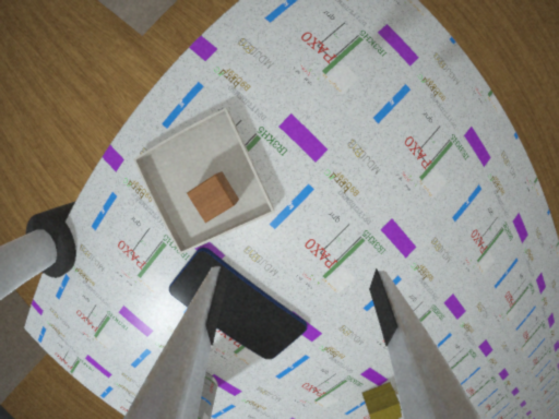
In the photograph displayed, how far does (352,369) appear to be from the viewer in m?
0.328

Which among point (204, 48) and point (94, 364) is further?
point (94, 364)

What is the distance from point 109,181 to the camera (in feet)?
0.880

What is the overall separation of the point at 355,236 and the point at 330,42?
0.208m

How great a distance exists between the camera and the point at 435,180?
0.902 feet

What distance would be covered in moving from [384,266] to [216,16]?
114.0 cm

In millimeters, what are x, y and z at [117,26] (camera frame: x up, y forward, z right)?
(842, 908, -746)

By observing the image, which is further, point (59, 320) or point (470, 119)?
point (59, 320)

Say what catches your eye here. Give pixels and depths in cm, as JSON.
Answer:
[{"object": "tray", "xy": [192, 168], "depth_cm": 26.5}, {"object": "block", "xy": [213, 196], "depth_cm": 23.8}, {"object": "phone", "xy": [241, 307], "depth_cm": 29.3}]

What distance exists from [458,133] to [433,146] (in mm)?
40

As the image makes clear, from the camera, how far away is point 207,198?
23.8cm

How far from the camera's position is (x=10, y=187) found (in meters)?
1.044

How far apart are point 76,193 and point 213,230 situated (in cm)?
120.4

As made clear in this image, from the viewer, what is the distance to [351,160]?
26.9 centimetres

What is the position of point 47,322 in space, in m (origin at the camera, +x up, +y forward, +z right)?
(-0.187, 0.311, -0.384)

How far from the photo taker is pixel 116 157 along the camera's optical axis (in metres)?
0.263

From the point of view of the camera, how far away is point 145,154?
24.9cm

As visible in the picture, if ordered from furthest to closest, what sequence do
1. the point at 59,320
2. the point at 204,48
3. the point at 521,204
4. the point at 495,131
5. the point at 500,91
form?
the point at 500,91, the point at 59,320, the point at 521,204, the point at 495,131, the point at 204,48
